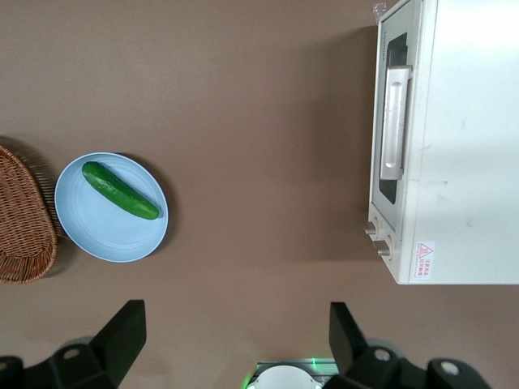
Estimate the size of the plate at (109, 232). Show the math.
Physical size ≈ 22.7 cm
Opposite edges: (64, 169), (158, 244)
Apparent size = √((158 - 64)² + (244 - 169)²) = 120 px
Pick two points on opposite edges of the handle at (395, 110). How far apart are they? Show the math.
Physical size ≈ 13.3 cm
Opposite edges: (390, 179), (399, 66)
Apparent size = √((399 - 390)² + (179 - 66)²) = 113 px
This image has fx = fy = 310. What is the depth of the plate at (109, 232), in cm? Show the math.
Distance from the camera = focal length × physical size / apparent size = 310 × 22.7 / 120 = 58.6 cm
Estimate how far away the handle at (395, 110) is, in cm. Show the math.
Distance from the camera = focal length × physical size / apparent size = 310 × 13.3 / 113 = 36.5 cm
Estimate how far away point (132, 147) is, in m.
0.586
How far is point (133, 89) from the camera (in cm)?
55.5
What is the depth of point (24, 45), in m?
0.542
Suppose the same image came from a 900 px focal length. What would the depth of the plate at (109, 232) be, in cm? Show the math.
Distance from the camera = focal length × physical size / apparent size = 900 × 22.7 / 120 = 170.2 cm
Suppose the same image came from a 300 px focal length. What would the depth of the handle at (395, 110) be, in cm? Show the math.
Distance from the camera = focal length × physical size / apparent size = 300 × 13.3 / 113 = 35.3 cm
